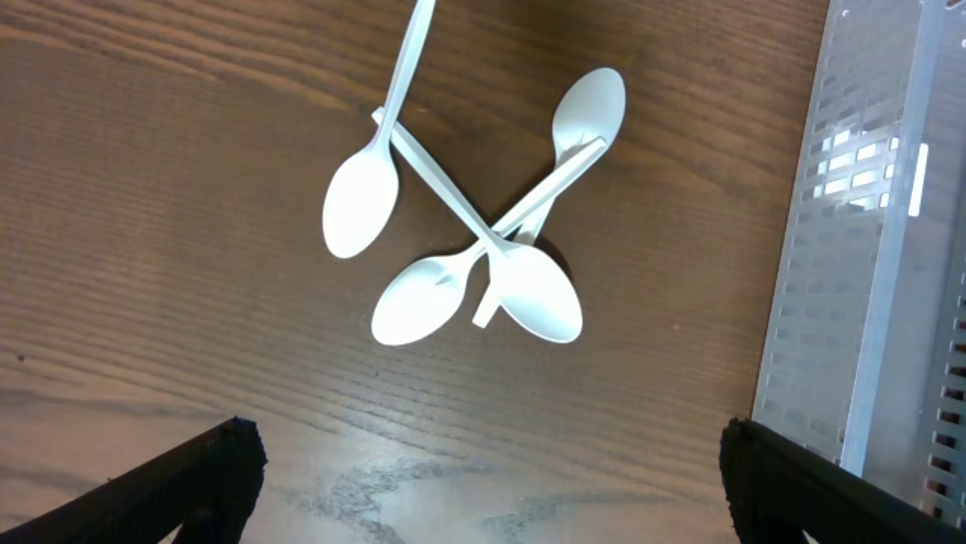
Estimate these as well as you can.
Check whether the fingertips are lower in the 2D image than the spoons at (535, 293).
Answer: Yes.
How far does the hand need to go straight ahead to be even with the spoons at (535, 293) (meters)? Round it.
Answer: About 0.16 m.
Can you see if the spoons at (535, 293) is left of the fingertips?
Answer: No.
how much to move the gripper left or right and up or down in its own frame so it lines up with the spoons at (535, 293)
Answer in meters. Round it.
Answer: 0.03 m to the right, 0.06 m down.
